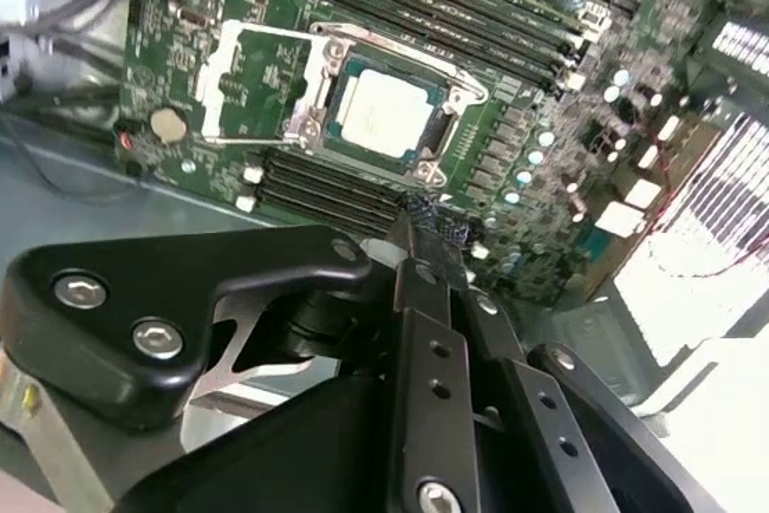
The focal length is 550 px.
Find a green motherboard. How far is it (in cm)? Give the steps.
Location: (482, 89)
Opposite edges: (121, 124), (689, 124)
Size in the image = 689 − 121 = 568 px
Physical size ≈ 31.9 cm
Depth = focal length × physical size ÷ size in the image = 550 × 31.9 ÷ 568 = 30.9 cm
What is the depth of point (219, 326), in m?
0.10
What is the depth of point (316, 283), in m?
0.10
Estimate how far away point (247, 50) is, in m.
0.30
